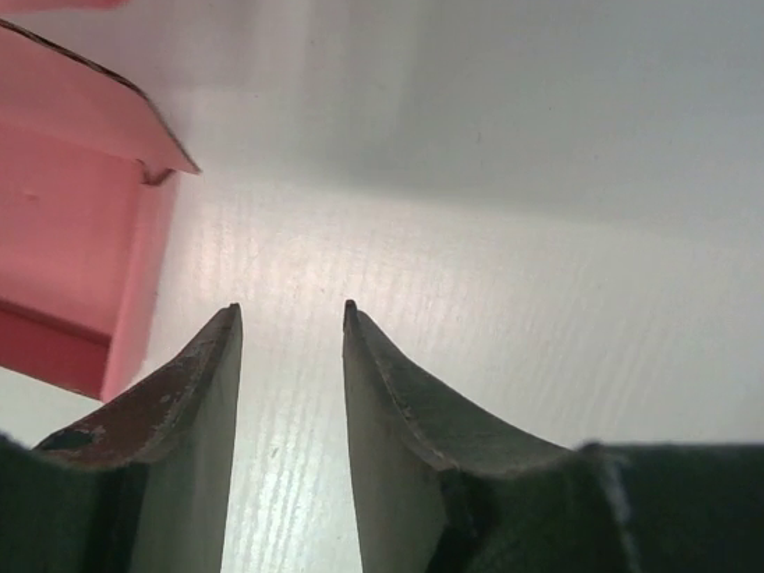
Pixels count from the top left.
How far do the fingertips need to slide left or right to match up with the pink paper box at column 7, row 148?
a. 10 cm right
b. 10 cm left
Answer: b
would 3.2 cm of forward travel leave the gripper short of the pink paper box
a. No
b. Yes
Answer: b
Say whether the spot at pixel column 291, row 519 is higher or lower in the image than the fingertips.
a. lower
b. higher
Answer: a
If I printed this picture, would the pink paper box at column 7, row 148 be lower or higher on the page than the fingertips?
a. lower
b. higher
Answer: b
